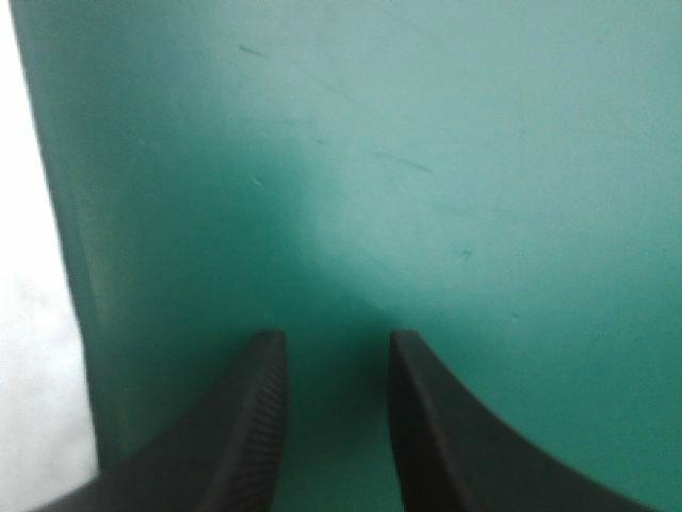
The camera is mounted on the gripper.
Between the surface at column 247, row 362 and the surface at column 162, row 326, which is at greater depth? Answer in a sentence.
=> The surface at column 162, row 326 is further.
Relative to the camera, is the surface at column 628, row 297 nearer than the white short-sleeved T-shirt at column 32, row 321?
=> nope
Is the camera more than 7 cm away from the surface at column 439, row 185?
=> yep
depth from camera for the surface at column 635, row 144
Round it. Tell me briefly.
=> Depth: 13 cm.
Distance of the surface at column 135, row 21 from the lens? Round it. Tell me briefly.
=> Around 11 cm.
For this image, is the surface at column 51, row 312 less than 9 cm away from the camera?
=> nope
